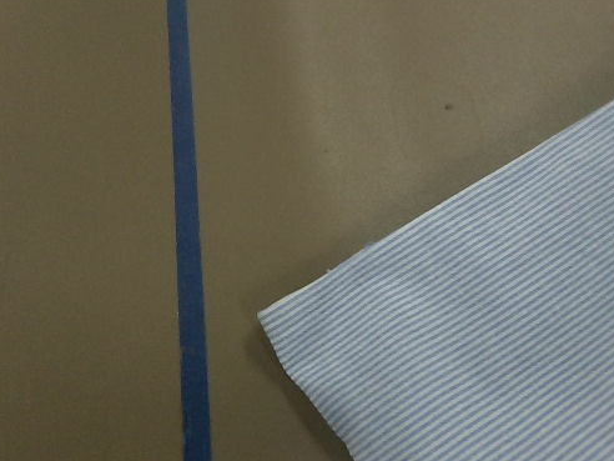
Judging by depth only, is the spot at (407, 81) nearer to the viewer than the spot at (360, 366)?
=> No
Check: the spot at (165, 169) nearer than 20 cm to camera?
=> No
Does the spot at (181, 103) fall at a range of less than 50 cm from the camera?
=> Yes
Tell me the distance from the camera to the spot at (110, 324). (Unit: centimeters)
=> 22.3
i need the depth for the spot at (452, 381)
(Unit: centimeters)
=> 20.4
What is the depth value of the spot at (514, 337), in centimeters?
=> 21.1
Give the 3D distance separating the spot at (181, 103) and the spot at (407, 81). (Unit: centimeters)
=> 10.3
